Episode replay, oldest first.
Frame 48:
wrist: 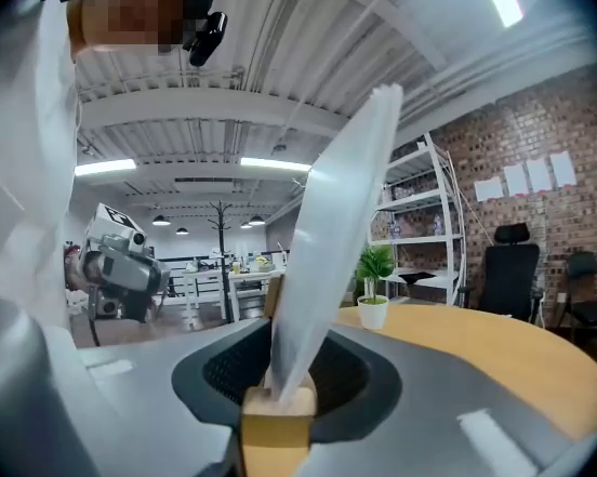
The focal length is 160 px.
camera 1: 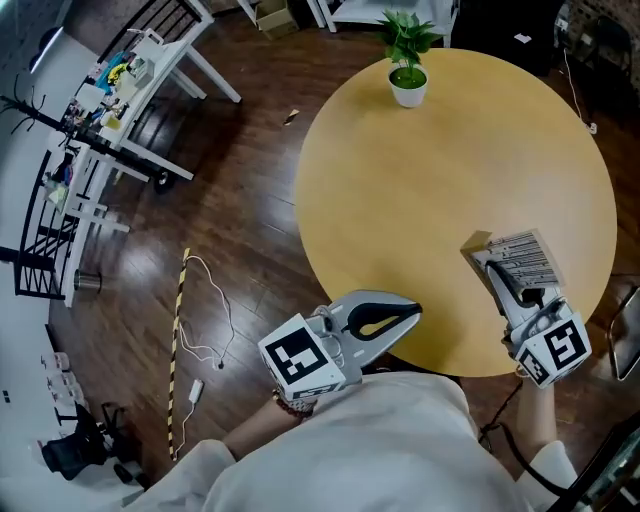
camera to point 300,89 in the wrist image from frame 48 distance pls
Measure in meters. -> The depth is 1.69 meters.
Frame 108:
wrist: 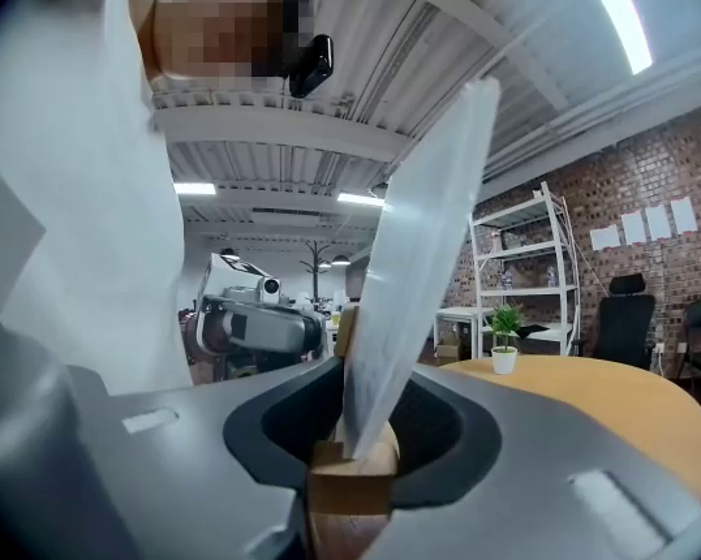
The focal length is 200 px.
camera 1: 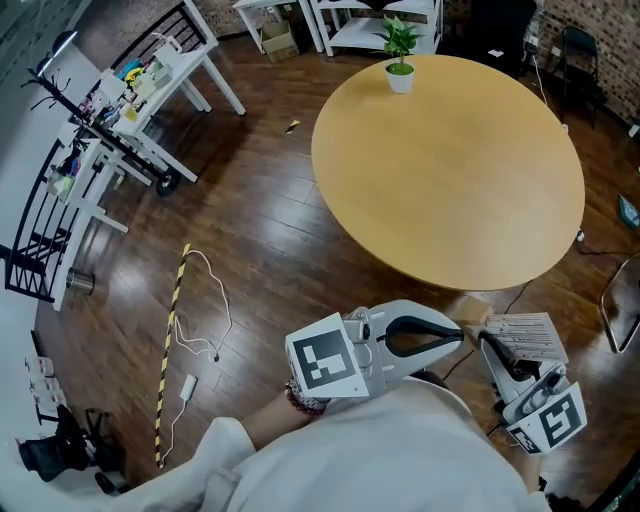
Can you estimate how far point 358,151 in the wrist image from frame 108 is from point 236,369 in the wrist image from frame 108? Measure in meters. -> 2.40 meters or so.
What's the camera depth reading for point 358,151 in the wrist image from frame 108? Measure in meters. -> Its depth is about 1.99 meters.
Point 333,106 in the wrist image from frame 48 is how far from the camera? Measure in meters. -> Around 2.03 meters.
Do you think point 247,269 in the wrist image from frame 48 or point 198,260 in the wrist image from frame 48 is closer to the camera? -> Pretty sure it's point 247,269 in the wrist image from frame 48.
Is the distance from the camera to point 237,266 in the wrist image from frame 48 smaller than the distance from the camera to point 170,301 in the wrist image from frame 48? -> yes
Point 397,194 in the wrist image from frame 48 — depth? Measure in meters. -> I'd say 2.23 meters.
